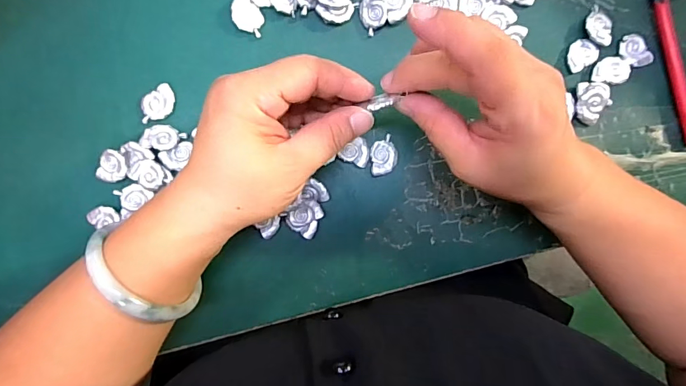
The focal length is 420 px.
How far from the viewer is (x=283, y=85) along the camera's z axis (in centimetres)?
20.1

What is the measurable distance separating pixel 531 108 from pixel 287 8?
0.574ft

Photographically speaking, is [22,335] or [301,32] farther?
[301,32]

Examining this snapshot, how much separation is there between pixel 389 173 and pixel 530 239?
0.366 feet

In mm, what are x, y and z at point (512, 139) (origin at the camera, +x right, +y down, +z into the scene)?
(80, -25, 197)

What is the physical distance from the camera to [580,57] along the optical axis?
28.8cm

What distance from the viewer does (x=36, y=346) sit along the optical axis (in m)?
0.22

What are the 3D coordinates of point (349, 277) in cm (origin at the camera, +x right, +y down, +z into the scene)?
(0.5, 5.9, 29.0)

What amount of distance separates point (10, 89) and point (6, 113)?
16 mm

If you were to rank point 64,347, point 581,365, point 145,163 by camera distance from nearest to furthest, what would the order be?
point 581,365
point 64,347
point 145,163

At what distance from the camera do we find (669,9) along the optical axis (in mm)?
288

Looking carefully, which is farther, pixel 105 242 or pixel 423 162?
pixel 423 162

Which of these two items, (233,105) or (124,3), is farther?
(124,3)

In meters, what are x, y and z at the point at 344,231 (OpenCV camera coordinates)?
(0.001, 0.027, 0.290)

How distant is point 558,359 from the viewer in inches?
7.70

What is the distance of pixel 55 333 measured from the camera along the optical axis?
0.719 ft

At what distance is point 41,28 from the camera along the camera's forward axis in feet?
0.92

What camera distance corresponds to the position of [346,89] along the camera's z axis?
218 mm

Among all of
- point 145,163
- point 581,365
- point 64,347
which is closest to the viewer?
point 581,365

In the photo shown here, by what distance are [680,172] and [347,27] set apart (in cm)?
25.6

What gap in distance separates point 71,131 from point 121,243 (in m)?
0.11

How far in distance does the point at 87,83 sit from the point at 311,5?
6.22 inches

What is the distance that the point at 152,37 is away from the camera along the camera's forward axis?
0.920ft
